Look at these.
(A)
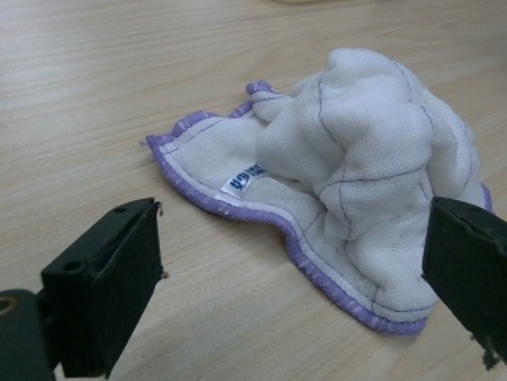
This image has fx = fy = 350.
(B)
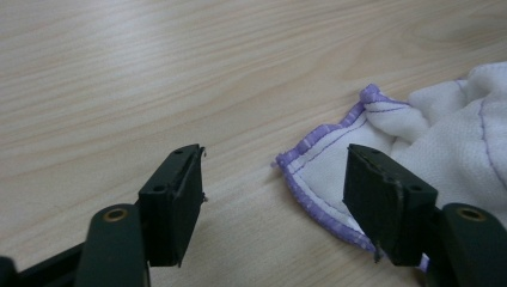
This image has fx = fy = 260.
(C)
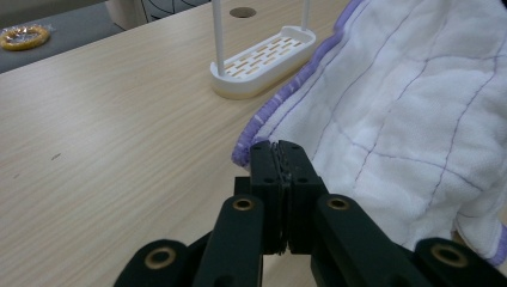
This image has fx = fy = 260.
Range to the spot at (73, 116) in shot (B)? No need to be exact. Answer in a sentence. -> From the lens, the spot at (73, 116) in shot (B) is about 5 inches away.
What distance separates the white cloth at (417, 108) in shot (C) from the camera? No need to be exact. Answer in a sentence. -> By my estimate, the white cloth at (417, 108) in shot (C) is 6 inches from the camera.
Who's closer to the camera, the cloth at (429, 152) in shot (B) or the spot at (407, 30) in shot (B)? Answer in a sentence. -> Of the cloth at (429, 152) in shot (B) and the spot at (407, 30) in shot (B), the shallower in depth is the cloth at (429, 152) in shot (B).
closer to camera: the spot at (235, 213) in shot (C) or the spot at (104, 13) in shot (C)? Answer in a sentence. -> For the spot at (235, 213) in shot (C) versus the spot at (104, 13) in shot (C), closer to the camera is the spot at (235, 213) in shot (C).
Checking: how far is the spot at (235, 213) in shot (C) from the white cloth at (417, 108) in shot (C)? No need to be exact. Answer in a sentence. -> Taking depth into account, the spot at (235, 213) in shot (C) and the white cloth at (417, 108) in shot (C) are 6 inches apart.
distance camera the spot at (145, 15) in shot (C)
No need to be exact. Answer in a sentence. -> Relative to the camera, the spot at (145, 15) in shot (C) sits at a depth of 60 inches.
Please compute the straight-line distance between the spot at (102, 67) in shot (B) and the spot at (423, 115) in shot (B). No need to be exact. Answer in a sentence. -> The actual distance between the spot at (102, 67) in shot (B) and the spot at (423, 115) in shot (B) is close to 7 inches.
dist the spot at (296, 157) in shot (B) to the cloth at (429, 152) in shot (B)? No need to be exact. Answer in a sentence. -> The cloth at (429, 152) in shot (B) lies at a distance from the spot at (296, 157) in shot (B) of about 2 inches.
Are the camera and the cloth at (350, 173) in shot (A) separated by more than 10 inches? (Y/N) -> N
